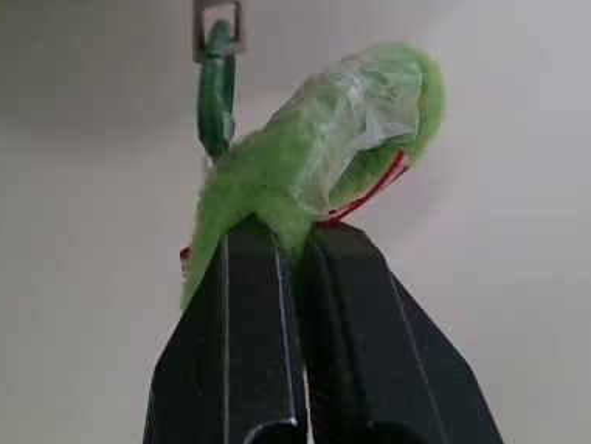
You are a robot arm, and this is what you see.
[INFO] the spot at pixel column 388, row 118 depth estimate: 11.8 cm
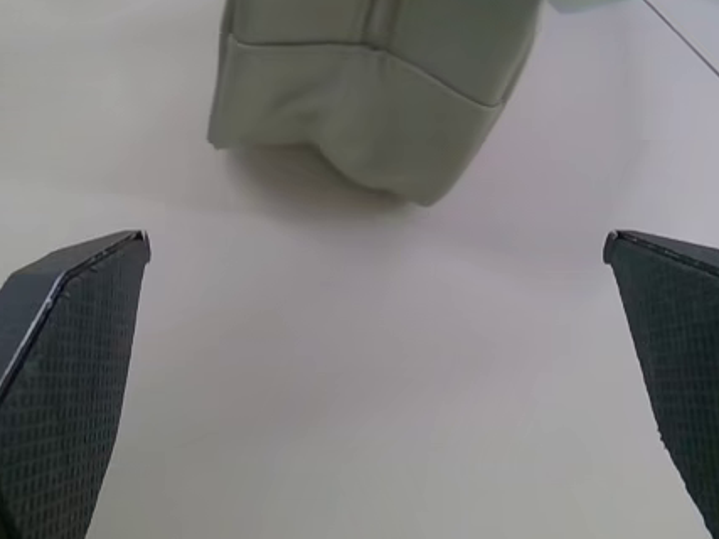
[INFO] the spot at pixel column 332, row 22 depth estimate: 20.3 cm
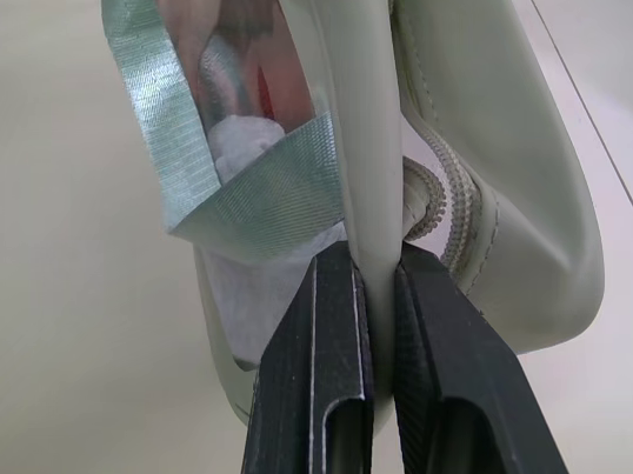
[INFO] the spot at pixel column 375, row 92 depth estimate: 7.7 cm
